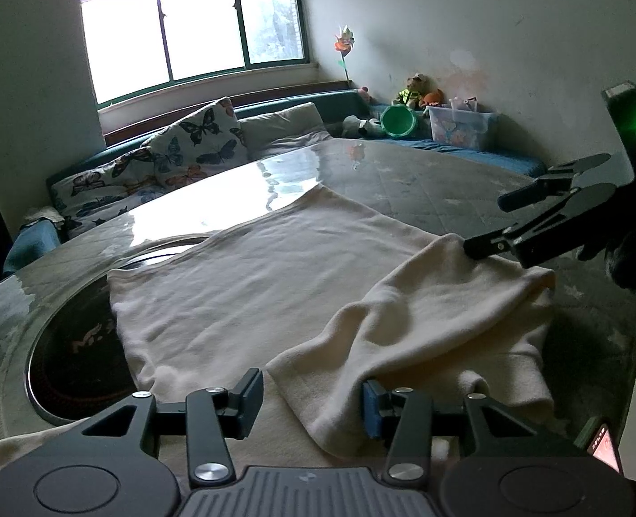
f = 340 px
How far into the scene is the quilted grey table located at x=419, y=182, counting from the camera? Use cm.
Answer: 46.8 centimetres
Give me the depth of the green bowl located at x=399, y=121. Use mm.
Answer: 2137 millimetres
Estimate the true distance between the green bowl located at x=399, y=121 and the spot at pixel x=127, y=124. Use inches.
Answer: 78.3 inches
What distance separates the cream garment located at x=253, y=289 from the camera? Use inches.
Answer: 10.8 inches
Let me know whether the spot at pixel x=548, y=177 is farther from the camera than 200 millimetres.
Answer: Yes
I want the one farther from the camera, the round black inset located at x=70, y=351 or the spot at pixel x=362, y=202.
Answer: The spot at pixel x=362, y=202
